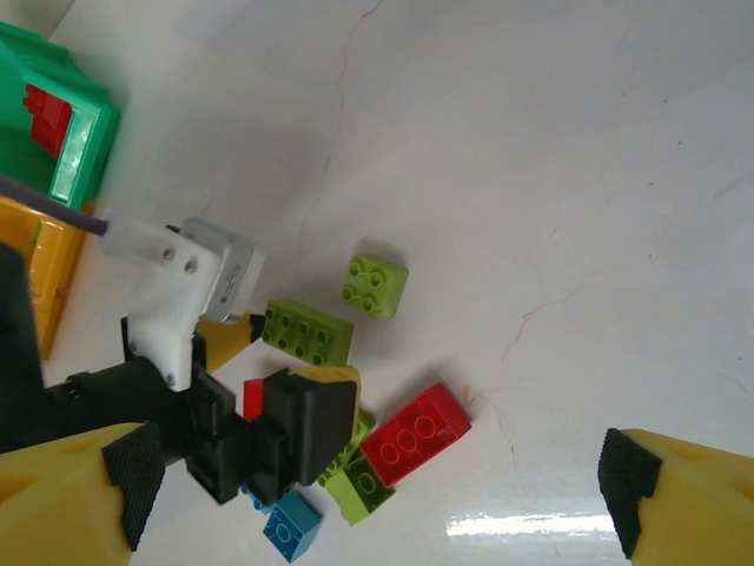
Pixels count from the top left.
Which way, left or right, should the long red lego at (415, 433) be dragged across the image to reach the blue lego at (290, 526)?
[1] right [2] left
2

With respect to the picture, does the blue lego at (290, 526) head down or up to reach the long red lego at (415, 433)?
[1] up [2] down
1

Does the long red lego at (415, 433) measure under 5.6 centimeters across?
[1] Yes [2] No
1

